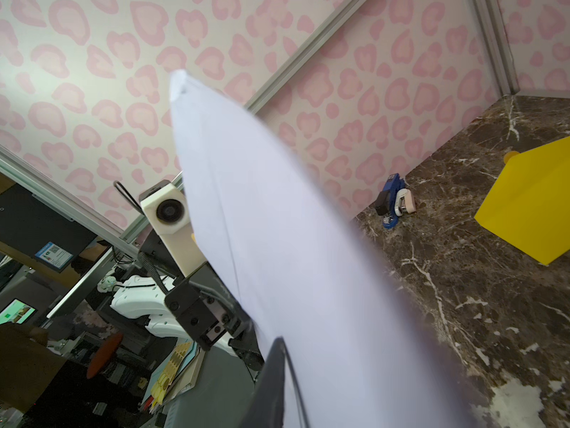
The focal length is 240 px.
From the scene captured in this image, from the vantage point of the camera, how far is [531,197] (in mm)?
377

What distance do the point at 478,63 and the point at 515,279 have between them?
1.710 ft

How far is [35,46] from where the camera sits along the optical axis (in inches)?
20.78

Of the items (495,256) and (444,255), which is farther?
(444,255)

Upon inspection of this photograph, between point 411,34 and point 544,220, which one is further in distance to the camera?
point 411,34

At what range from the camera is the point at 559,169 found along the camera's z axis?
1.224ft

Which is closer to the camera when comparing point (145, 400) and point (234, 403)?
point (145, 400)

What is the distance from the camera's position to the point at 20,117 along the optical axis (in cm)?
58.1

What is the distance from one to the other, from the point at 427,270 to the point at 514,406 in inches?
7.99

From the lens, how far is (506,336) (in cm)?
29.8

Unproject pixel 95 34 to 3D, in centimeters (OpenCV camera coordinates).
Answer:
(-39.3, -34.9, 52.5)

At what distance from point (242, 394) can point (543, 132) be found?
0.81m

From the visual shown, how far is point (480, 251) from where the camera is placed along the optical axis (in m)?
0.38

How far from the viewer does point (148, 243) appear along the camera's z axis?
0.29m

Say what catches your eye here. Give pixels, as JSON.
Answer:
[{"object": "lavender envelope", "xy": [292, 259]}]

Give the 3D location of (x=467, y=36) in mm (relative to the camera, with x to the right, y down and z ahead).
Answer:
(434, -392, 541)

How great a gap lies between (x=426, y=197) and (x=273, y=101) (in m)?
0.43

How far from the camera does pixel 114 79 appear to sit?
0.56 m
